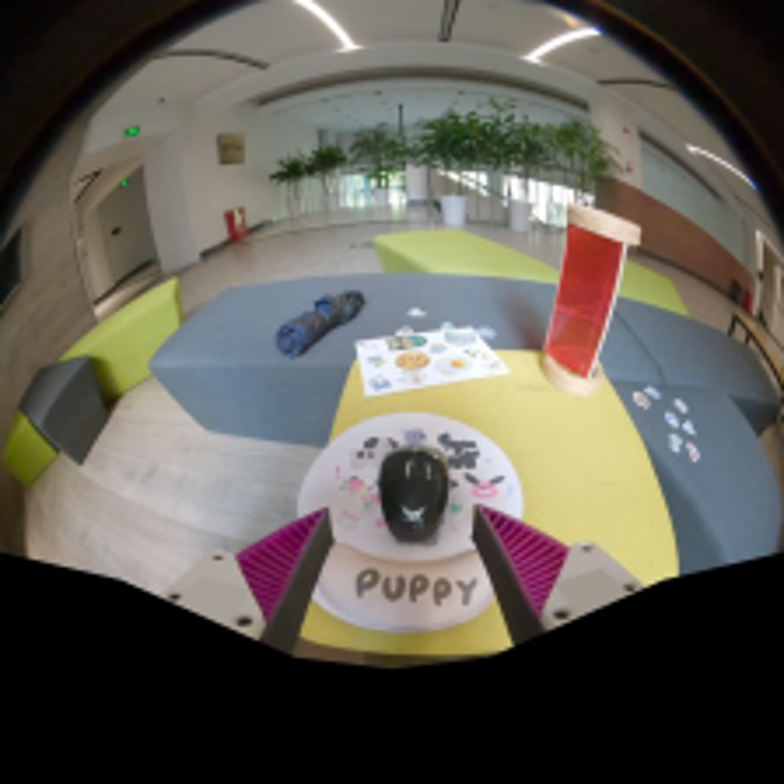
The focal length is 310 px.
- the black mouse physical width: 2 inches
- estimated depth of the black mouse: 10 inches
